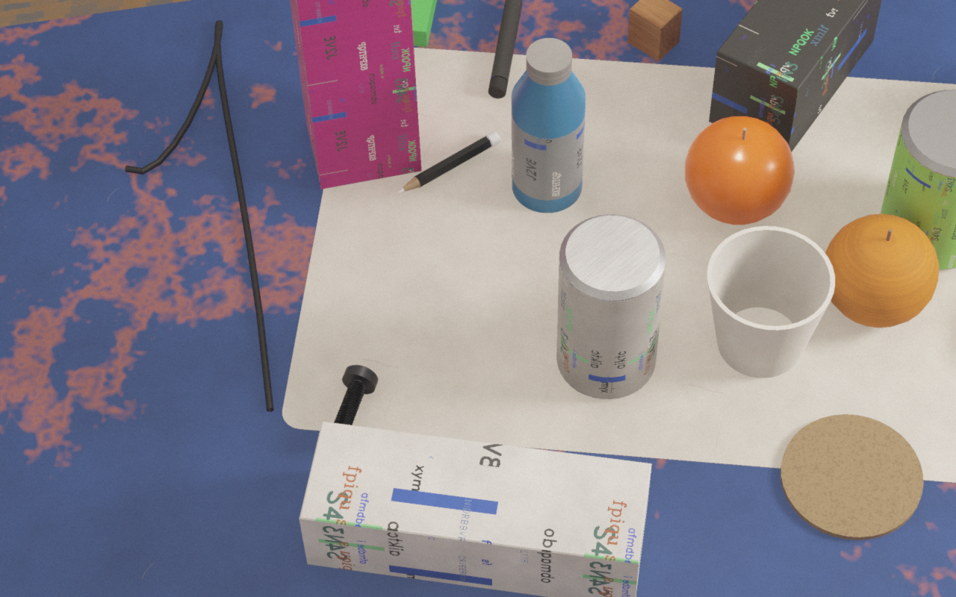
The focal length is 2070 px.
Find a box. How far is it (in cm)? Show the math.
Location: (474, 513)
Opposite edges: (305, 492), (643, 535)
Apparent size = √((643 − 305)² + (535 − 492)²) = 341 px
Physical size ≈ 20.6 cm
Depth = focal length × physical size ÷ apparent size = 2070 × 20.6 ÷ 341 = 125.0 cm
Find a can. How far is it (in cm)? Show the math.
Location: (609, 305)
Opposite edges: (558, 305), (661, 308)
Apparent size = √((661 − 558)² + (308 − 305)²) = 103 px
Physical size ≈ 6.4 cm
Depth = focal length × physical size ÷ apparent size = 2070 × 6.4 ÷ 103 = 128.6 cm
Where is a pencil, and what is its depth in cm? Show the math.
Location: (452, 161)
Opposite edges: (399, 192), (498, 135)
Apparent size = √((498 − 399)² + (192 − 135)²) = 114 px
Physical size ≈ 8.4 cm
Depth = focal length × physical size ÷ apparent size = 2070 × 8.4 ÷ 114 = 152.5 cm
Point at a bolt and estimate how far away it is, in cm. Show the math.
Location: (355, 391)
Opposite edges: (351, 425), (362, 365)
Apparent size = √((362 − 351)² + (425 − 365)²) = 61 px
Physical size ≈ 4.0 cm
Depth = focal length × physical size ÷ apparent size = 2070 × 4.0 ÷ 61 = 135.7 cm
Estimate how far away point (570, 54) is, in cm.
135.1
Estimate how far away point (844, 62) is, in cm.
148.9
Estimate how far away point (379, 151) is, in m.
1.445
